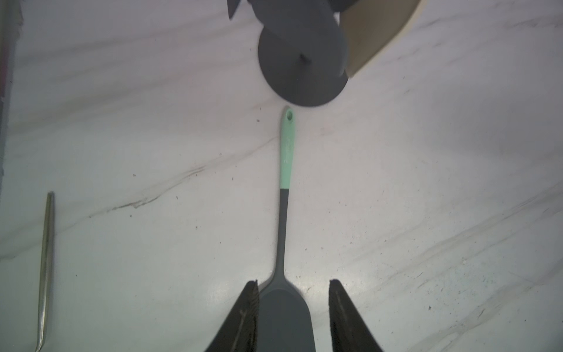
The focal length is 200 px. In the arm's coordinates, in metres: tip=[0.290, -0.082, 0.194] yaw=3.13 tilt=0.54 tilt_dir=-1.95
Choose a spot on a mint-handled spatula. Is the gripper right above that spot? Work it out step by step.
Mint-handled spatula: pixel (284, 316)
Spot straight below the gripper: (263, 220)
Offset right in the picture ≈ 0.026 m
Offset up in the picture ≈ -0.114 m
Picture right, in the arm's axes = (cos(yaw), sin(yaw)) = (cos(3.13), sin(3.13)) = (-1.000, 0.012)
Picture up, in the arm's axes = (-sin(yaw), cos(yaw)) = (-0.012, -1.000)
Move = offset right * picture right + offset up * picture up = 0.026 * (-1.000, 0.012) + (-0.114) * (-0.012, -1.000) = (-0.025, 0.114) m
New position = tip + move = (0.290, -0.082) + (-0.025, 0.114) = (0.265, 0.032) m
Length of the move = sqrt((-0.025)^2 + 0.114^2) = 0.117 m
Lined up (within 0.02 m)? 0.117 >= 0.02, so no
